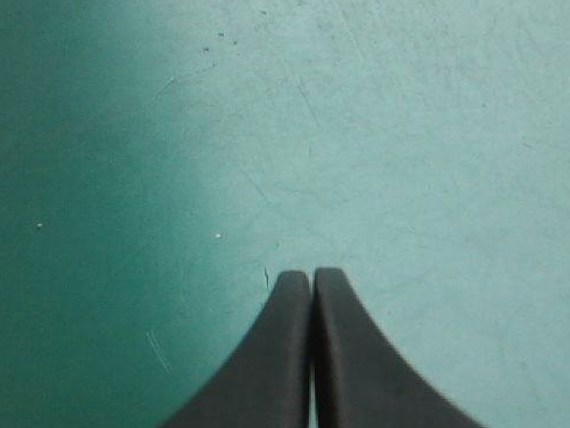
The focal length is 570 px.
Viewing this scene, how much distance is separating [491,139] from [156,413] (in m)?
0.20

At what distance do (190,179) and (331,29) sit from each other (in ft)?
0.40

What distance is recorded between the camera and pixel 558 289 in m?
0.26

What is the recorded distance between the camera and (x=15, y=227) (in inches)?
10.63

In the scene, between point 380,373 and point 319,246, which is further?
point 319,246

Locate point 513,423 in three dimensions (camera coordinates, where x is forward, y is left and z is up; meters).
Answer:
(0.238, -0.091, -0.083)

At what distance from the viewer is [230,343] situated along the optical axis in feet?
0.82

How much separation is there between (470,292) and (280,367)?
0.20m

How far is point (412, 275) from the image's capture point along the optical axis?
0.859ft

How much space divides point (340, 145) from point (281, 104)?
39mm

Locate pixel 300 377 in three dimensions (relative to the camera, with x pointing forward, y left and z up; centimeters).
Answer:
(8.3, -0.2, -2.3)

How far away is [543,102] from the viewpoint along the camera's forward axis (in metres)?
0.30

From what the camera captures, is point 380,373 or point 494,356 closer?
point 380,373

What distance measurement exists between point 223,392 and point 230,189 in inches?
8.08

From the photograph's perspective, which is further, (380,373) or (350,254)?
(350,254)

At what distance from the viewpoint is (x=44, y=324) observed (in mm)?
253

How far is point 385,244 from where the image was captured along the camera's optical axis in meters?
0.27

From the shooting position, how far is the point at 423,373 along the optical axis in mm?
245

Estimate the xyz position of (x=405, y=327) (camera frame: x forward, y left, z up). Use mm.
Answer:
(253, -52, -48)

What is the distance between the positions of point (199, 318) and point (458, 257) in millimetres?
119

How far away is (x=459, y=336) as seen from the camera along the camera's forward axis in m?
0.25
